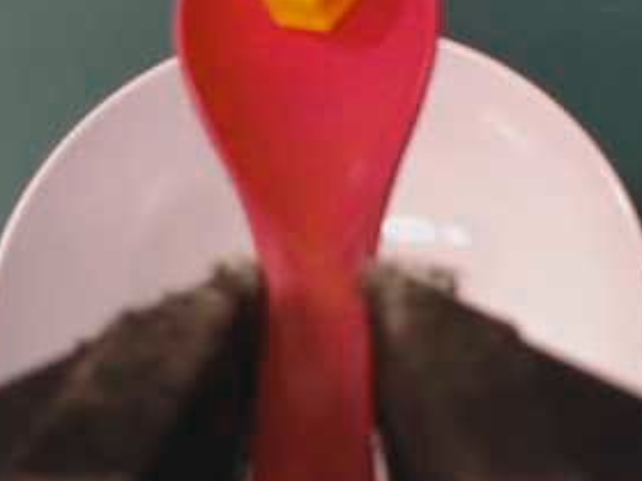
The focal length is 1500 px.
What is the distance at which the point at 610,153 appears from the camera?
0.41 m

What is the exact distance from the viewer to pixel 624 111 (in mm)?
415

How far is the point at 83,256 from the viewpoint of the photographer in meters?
0.37

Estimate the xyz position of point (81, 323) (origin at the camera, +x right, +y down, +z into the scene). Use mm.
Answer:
(-59, 20, 367)

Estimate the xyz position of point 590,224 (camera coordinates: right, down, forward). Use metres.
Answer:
(0.062, -0.004, 0.345)

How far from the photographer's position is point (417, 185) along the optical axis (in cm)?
38.6

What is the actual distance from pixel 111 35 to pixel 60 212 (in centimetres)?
10.0

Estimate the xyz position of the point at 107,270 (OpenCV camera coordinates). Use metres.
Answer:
(-0.053, 0.007, 0.372)

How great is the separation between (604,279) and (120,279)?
0.12 m

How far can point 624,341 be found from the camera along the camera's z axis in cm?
33.1

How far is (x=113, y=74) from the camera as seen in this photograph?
0.44m

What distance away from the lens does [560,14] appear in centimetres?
42.8

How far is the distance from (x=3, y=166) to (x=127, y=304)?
0.249ft

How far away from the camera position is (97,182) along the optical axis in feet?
1.20

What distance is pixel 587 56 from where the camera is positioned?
1.385 feet

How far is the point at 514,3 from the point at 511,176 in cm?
8.4
